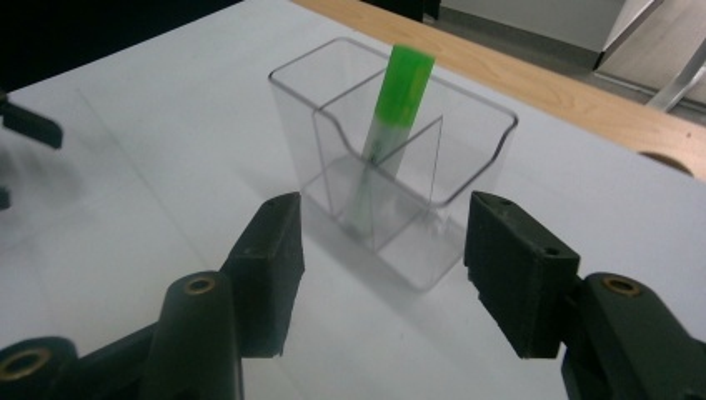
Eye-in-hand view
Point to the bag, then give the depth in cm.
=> This photo doesn't show any bag.
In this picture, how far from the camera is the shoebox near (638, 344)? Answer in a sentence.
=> This photo doesn't show any shoebox.
Give me the depth of the point at (347, 309). Answer in a sentence.
=> The depth is 22.1 centimeters.
Distance from the point at (223, 204) to the point at (417, 262)? Answer in a sentence.
=> The distance is about 16.0 centimeters.
What's the range from the camera to the holder near (478, 154)? Answer in a sentence.
=> I'd say 19.9 centimeters.
